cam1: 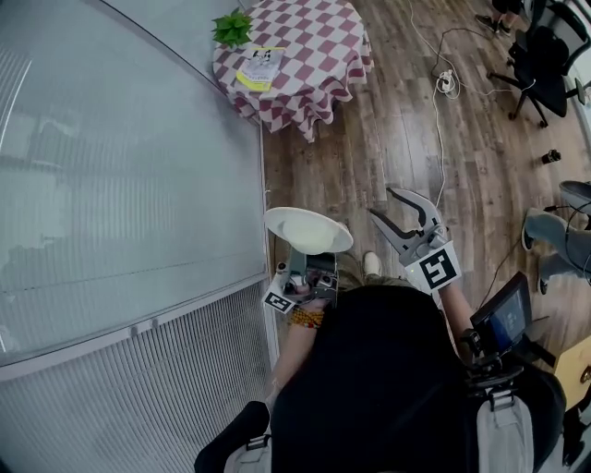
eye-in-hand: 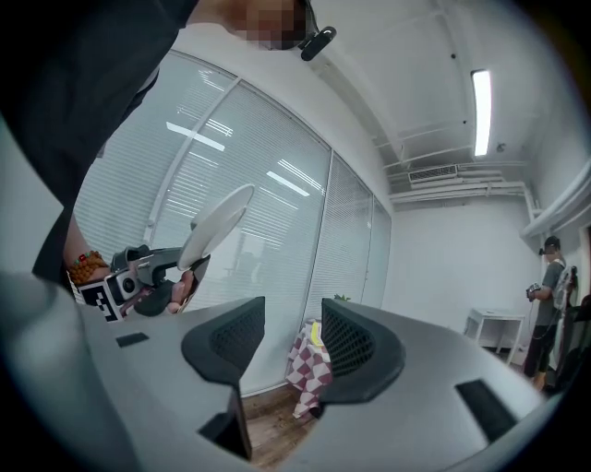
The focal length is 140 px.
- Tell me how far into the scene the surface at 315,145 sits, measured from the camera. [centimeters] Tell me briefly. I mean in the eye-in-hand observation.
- Roughly 121 centimetres.
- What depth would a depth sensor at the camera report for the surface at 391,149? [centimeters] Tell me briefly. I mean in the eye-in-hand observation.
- About 213 centimetres from the camera.
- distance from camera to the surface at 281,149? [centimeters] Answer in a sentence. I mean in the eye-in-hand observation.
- It's 97 centimetres away.
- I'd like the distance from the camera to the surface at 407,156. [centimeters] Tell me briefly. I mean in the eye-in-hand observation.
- 207 centimetres from the camera.
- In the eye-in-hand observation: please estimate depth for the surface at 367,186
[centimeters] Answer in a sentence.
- The camera is 186 centimetres from the surface at 367,186.
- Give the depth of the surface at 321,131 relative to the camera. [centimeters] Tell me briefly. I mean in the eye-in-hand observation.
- About 123 centimetres from the camera.
